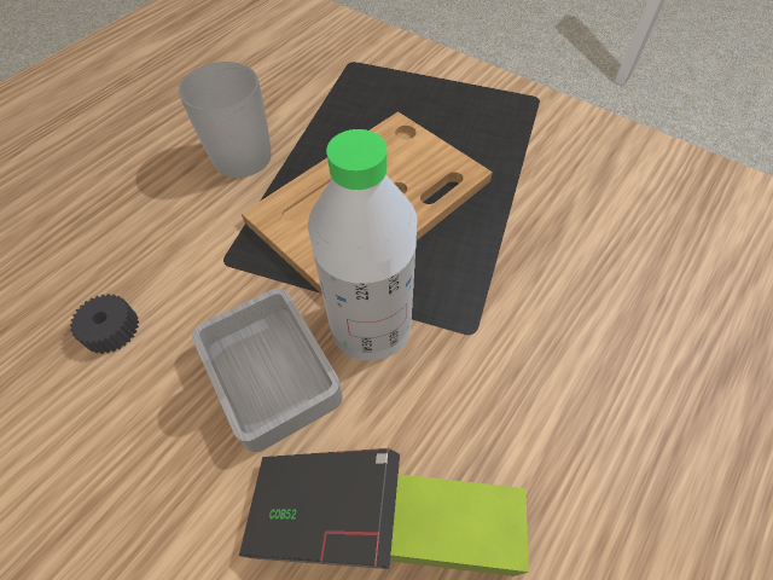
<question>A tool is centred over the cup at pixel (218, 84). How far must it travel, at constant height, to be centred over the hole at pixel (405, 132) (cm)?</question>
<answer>16.6</answer>
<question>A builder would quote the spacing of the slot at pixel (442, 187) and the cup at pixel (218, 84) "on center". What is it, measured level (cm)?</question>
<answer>20.5</answer>
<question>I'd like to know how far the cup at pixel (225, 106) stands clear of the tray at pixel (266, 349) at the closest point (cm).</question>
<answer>15.4</answer>
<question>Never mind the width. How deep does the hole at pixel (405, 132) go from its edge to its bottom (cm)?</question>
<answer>0.8</answer>
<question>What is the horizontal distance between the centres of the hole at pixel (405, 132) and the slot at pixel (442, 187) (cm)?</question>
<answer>8.3</answer>
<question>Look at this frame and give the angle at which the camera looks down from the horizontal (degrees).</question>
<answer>57</answer>
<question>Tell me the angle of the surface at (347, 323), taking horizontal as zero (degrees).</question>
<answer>90</answer>
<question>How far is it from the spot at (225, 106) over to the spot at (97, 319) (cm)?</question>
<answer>23.5</answer>
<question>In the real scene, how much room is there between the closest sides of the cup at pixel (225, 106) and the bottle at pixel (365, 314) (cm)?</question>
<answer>16.8</answer>
